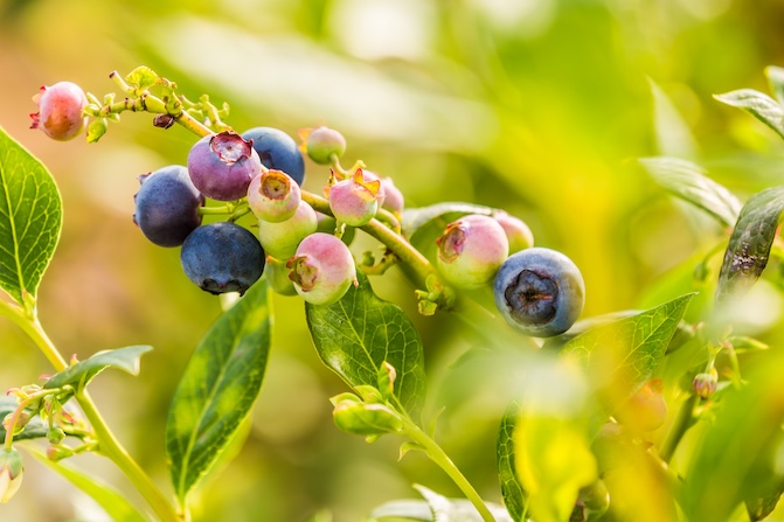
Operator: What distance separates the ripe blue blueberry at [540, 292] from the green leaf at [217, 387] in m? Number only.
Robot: 0.067
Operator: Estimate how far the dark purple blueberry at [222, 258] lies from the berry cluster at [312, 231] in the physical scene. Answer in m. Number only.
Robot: 0.015
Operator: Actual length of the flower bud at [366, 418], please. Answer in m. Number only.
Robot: 0.011
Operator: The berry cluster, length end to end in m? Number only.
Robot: 0.090
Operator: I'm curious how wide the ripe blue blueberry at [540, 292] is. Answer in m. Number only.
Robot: 0.014
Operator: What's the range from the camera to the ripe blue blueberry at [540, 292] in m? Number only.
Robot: 0.225
